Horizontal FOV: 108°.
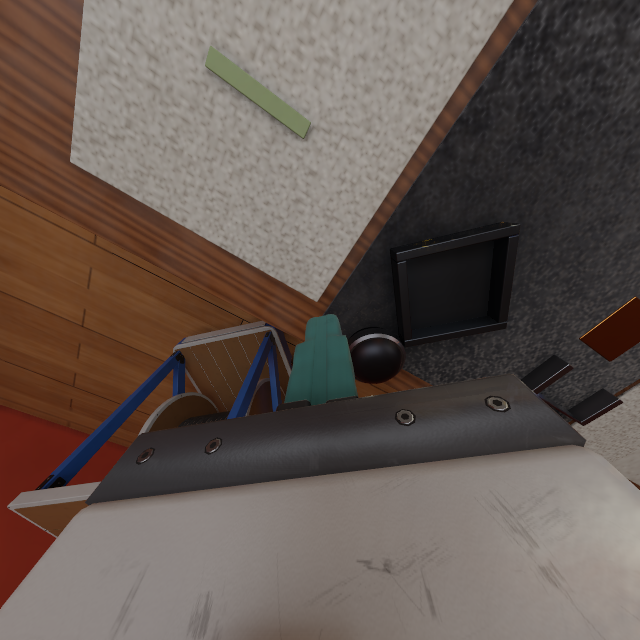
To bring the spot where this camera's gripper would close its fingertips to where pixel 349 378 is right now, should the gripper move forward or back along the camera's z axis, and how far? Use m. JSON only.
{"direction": "back", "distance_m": 0.063}

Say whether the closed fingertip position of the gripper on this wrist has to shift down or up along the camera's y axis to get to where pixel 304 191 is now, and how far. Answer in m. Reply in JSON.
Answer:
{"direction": "up", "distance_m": 0.171}

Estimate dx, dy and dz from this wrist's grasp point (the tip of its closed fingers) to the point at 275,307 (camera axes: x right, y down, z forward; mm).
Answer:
(-76, -26, 224)

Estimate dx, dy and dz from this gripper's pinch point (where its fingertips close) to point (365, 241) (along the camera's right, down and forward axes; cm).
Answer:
(6.2, -11.8, 17.5)

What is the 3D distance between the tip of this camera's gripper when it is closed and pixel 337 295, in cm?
21.1

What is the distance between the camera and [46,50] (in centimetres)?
24.5

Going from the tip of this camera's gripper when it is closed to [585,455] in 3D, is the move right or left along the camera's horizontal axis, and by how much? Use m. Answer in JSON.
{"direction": "right", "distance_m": 0.043}

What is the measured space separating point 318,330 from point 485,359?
0.41 metres

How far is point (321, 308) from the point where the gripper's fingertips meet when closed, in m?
0.23

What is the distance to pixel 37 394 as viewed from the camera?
1527mm

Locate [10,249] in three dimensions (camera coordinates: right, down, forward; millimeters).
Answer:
(-1480, -337, 1097)

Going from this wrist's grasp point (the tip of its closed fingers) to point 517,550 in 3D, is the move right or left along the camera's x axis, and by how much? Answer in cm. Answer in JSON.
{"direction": "right", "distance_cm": 2.4}

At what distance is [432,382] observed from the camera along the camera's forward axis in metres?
0.43

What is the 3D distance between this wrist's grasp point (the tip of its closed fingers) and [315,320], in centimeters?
1.3

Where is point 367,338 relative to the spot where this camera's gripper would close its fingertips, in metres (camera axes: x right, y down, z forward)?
(0.069, 0.022, 0.197)

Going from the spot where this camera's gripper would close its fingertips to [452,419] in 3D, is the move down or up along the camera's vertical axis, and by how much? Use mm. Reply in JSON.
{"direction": "down", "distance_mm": 17}

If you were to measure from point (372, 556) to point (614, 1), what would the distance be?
471mm

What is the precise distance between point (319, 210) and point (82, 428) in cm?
240.0

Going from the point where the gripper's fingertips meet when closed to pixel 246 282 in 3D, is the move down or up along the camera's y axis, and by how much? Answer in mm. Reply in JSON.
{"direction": "up", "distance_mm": 64}

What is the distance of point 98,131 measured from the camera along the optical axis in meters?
0.27
